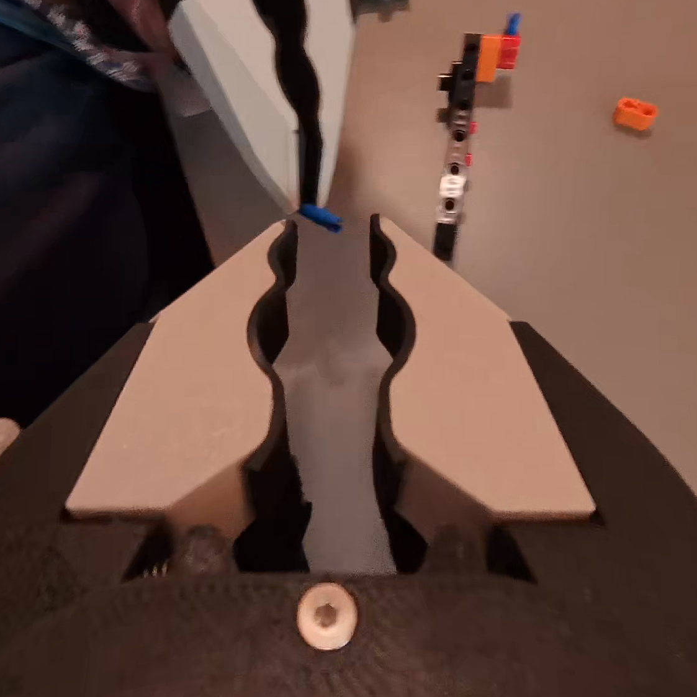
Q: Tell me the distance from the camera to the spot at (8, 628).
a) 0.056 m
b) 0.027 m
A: a
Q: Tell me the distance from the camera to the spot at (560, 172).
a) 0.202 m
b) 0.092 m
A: a
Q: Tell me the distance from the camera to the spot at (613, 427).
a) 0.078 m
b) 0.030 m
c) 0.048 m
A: a
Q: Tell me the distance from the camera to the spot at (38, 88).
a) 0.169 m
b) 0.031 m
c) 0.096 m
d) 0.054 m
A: a
